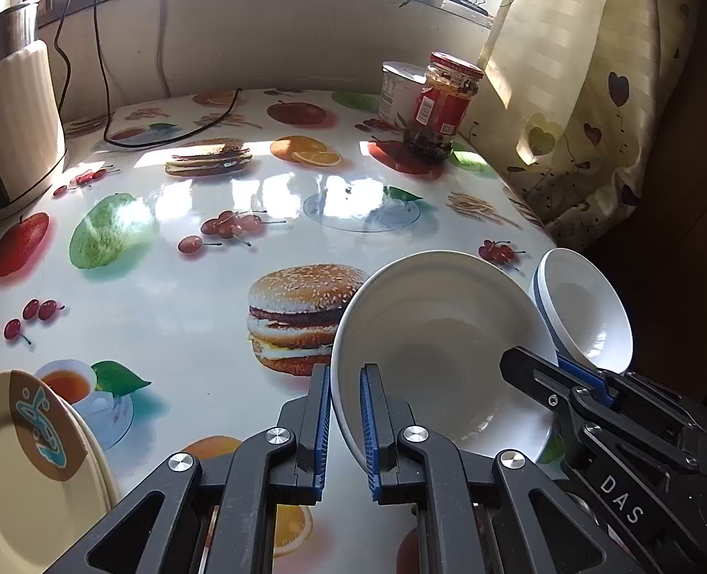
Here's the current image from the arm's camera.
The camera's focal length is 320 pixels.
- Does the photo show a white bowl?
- Yep.
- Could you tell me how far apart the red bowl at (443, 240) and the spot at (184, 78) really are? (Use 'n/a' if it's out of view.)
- n/a
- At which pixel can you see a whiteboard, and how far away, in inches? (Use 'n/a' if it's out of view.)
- n/a
